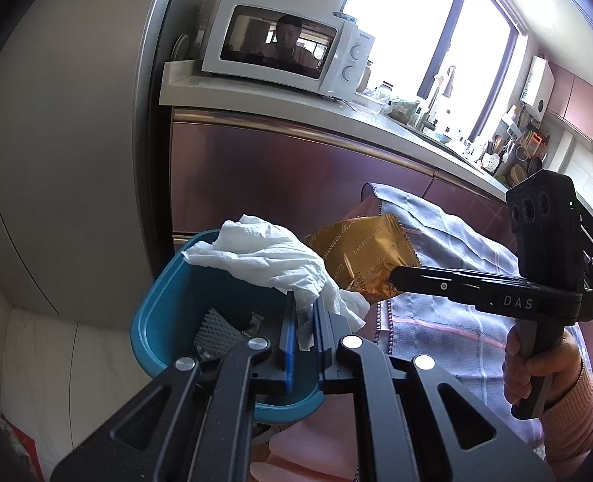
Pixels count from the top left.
Operator: Please determine how far apart the spot at pixel (341, 334) and the spot at pixel (193, 278) are. I need it in centimeters. Just the number.
Robot: 24.6
Operator: Depth to the spot at pixel (193, 278), please. I need it in centimeters. Just the number.
Robot: 28.3
Operator: Not the pixel distance, the real one: how far is the spot at pixel (492, 130) from the spot at pixel (223, 162)? I need it in centimeters. Just the number.
Robot: 192.8
Operator: Please compute the straight-line distance between the spot at pixel (387, 297) and the spot at pixel (333, 251). I need it in centimeters. Just the number.
Robot: 5.7
Operator: Hey, which is nearer the camera, the spot at pixel (492, 130) or the spot at pixel (341, 334)?
Robot: spot at pixel (341, 334)
Operator: What's the depth to the spot at pixel (223, 162)? I need it in centimeters. Just the number.
Robot: 46.3
Operator: How far off is the spot at pixel (471, 381) from whoever took this picture? I need it in centimeters. Just the number.
Robot: 15.4
